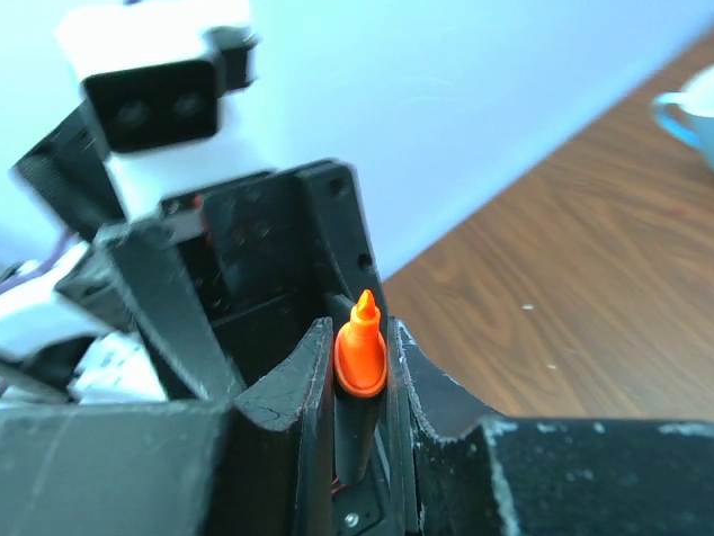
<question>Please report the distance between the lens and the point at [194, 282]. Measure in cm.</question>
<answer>16.9 centimeters.</answer>
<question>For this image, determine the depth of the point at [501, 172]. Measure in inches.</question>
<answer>28.1 inches.</answer>
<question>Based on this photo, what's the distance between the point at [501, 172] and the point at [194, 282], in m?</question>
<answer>0.640 meters.</answer>
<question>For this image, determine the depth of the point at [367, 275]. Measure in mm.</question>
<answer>179 millimeters.</answer>
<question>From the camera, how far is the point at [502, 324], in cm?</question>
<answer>54.1 centimeters.</answer>
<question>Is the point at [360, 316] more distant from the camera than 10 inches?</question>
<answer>No.</answer>
